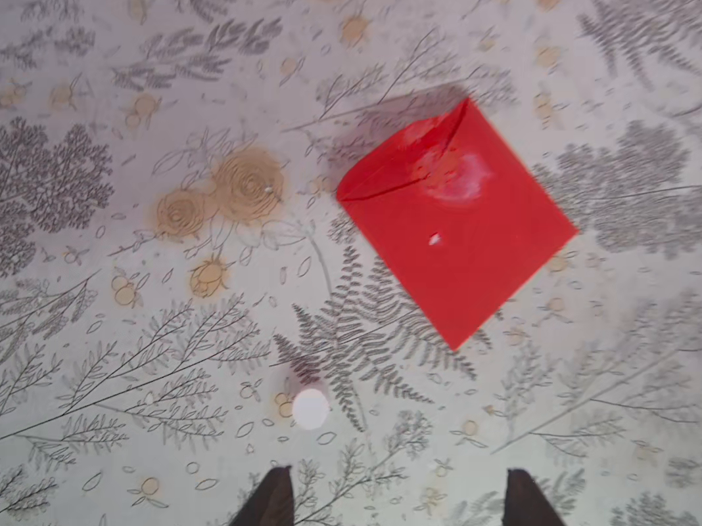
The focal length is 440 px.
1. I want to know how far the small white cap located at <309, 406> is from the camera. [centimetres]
About 24.5 centimetres.
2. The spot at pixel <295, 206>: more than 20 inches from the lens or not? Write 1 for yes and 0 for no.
0
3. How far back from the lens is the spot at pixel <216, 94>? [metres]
Roughly 0.262 metres.
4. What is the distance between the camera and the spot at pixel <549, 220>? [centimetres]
Approximately 24.4 centimetres.
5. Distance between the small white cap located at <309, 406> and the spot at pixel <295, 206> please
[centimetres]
Around 10.2 centimetres.
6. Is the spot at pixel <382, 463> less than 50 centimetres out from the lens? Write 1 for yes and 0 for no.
1
